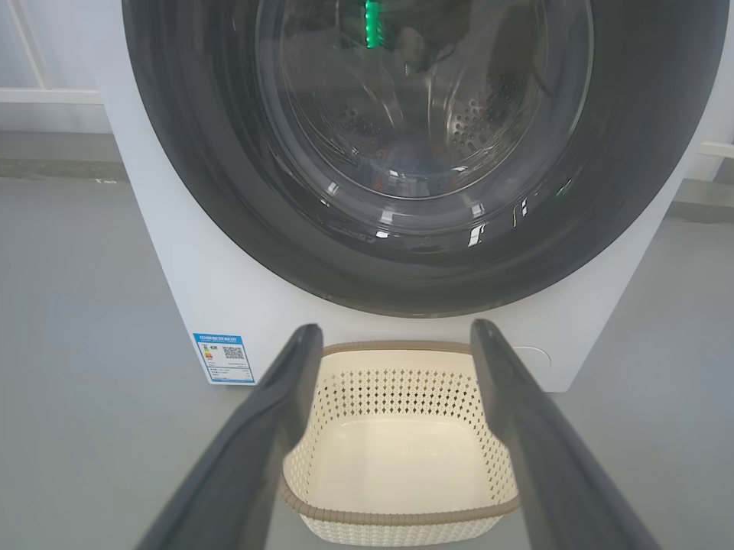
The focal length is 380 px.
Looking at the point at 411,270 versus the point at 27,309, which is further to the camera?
the point at 27,309

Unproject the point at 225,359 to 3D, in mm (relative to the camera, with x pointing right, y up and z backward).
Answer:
(-197, -120, -546)

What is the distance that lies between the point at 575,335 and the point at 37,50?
4.578 feet

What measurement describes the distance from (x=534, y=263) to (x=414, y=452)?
317 millimetres

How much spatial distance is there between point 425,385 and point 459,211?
266 millimetres

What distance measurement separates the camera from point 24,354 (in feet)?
2.176

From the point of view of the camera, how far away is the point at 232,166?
0.357 metres

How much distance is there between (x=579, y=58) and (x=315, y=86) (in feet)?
0.747

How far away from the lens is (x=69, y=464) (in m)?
0.511

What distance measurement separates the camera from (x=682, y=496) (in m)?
0.444

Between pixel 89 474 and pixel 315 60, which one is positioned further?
pixel 89 474

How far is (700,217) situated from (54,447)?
1.679 meters

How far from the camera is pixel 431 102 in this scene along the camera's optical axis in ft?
1.094

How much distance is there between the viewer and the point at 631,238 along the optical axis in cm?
39.7

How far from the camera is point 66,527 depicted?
451mm

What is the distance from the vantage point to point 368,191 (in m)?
0.390

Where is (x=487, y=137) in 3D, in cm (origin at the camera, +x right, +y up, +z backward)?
(11.5, 13.2, -34.4)

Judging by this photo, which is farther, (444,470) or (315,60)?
(444,470)

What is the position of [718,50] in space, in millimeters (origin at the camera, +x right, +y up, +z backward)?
(260, 168, -237)

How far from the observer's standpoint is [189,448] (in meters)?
0.527

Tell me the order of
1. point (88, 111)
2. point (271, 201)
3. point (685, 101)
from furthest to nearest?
point (88, 111) → point (271, 201) → point (685, 101)

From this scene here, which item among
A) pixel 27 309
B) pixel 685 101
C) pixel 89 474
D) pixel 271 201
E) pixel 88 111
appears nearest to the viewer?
pixel 685 101
